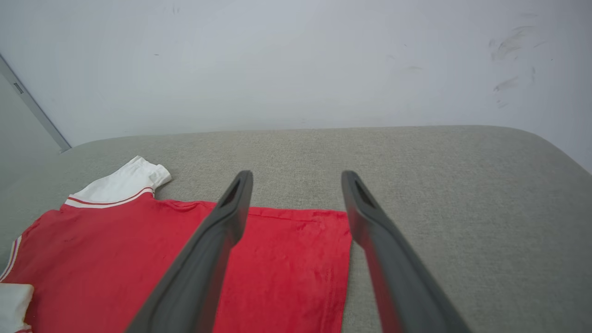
What's the spatial distance between the spot at (480, 260) and the spot at (357, 287)? Report lengths in cm. It's about 12.4 centimeters.
Which is farther away in this picture, the spot at (498, 132) or the spot at (480, 260)? Probably the spot at (498, 132).
Tell me how far into the scene the spot at (44, 214) sits, measured from the camera. Report lengths in cm. Around 33.7 centimeters.
Compare the spot at (442, 166) with the spot at (336, 266): which one is closer to the camera? the spot at (336, 266)
